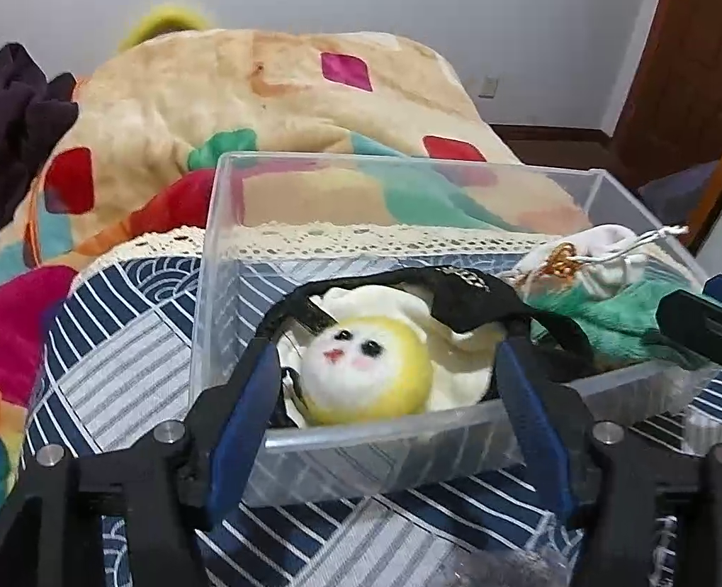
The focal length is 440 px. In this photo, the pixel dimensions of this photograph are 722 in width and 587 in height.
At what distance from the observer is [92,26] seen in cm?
98.8

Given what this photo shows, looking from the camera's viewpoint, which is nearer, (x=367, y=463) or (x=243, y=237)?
(x=367, y=463)

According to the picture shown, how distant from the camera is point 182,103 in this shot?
0.525 meters

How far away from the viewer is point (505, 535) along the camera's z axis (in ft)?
0.526

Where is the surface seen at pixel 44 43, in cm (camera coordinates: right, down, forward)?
(-104.5, -74.5, 95.1)

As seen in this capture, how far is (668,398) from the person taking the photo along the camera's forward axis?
18.7 cm

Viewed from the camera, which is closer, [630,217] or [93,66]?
[630,217]

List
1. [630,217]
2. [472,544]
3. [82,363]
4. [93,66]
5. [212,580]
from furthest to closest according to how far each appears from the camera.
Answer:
[93,66] → [630,217] → [82,363] → [472,544] → [212,580]

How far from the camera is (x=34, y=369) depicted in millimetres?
318

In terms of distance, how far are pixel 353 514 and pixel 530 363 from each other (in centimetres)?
10.7

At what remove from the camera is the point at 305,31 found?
1257 millimetres

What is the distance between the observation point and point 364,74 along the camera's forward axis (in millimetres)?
643

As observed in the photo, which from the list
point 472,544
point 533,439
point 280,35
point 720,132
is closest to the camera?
point 533,439

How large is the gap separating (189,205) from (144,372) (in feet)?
0.754

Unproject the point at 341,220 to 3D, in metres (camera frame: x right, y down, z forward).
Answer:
(-0.014, -0.049, 0.292)

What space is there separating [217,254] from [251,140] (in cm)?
37.3

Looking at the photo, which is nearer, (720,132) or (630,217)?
(630,217)

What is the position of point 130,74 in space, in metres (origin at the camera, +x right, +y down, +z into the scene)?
(-0.365, -0.323, 0.545)

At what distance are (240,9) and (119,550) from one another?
4.713 feet

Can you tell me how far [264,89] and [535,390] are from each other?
587 mm

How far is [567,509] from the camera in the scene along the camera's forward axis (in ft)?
0.213

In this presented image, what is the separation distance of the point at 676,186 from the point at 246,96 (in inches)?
64.48

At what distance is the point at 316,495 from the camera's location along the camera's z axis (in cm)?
15.9
